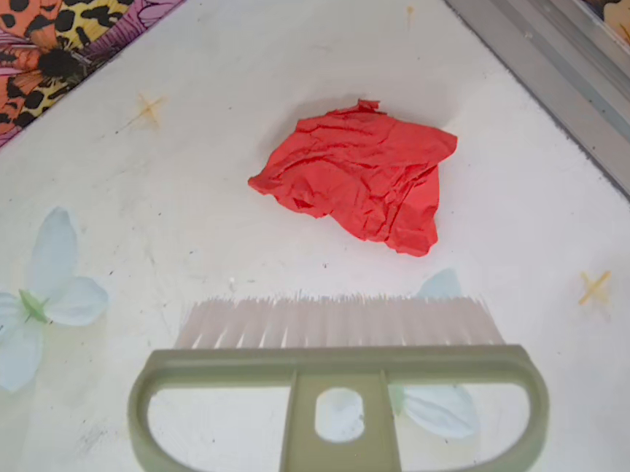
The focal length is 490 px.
From end to end, how long is the small red scrap?
about 0.094 m

To grasp the small red scrap, what opening width is needed?
about 0.066 m

Is the small red scrap nearer to the camera than the pale green brush, or the other way round?
the pale green brush

